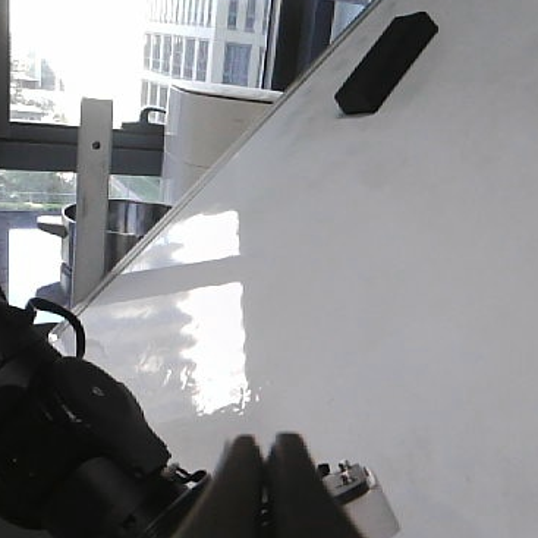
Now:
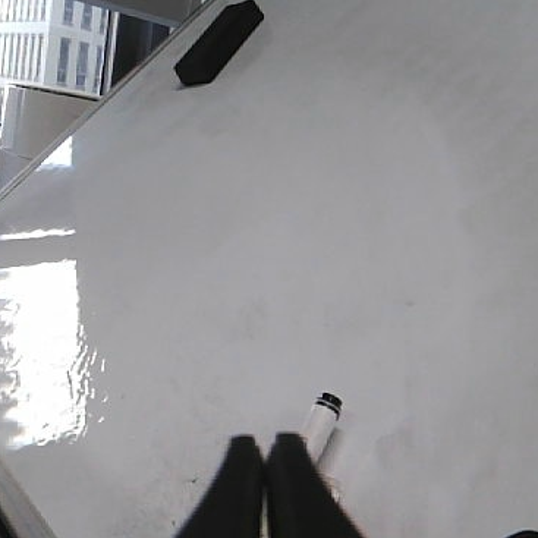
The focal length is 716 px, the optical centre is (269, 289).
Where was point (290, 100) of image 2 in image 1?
[466, 151]
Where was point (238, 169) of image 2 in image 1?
[402, 238]
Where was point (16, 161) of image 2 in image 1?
[180, 167]
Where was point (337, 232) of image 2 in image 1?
[521, 353]
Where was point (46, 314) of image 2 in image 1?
[197, 385]
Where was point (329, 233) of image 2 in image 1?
[509, 353]
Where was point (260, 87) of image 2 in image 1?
[430, 127]
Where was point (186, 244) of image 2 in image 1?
[342, 328]
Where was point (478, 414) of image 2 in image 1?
out of view
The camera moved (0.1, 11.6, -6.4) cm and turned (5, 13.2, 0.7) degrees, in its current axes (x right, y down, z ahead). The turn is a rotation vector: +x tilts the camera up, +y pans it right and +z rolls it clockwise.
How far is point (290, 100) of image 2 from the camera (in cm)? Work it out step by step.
Match in image 1: (466, 151)
Lens distortion: small
With the camera's turn undone = (466, 151) rotated by (-5, -13.2, -0.7) degrees = (294, 217)
Shift in y = 217 - 100 = 117 px
Pixels from centre = 217 - 289 = -72 px
Depth = (focal length * move down - pixels from centre * move ahead) / shift = (716 * 11.6 - (-72) * (-6.4)) / 117 = (8305.6 - 460.8) / 117 = 7844.8 / 117 = 67.0 cm
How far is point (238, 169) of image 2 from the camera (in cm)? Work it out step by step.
Match in image 1: (402, 238)
Lens distortion: small
With the camera's turn undone = (402, 238) rotated by (-5, -13.2, -0.7) degrees = (235, 301)
Shift in y = 301 - 169 = 132 px
Pixels from centre = 301 - 289 = 12 px
Depth = (focal length * move down - pixels from centre * move ahead) / shift = (716 * 11.6 - 12 * (-6.4)) / 132 = (8305.6 - (-76.8)) / 132 = 8382.4 / 132 = 63.5 cm
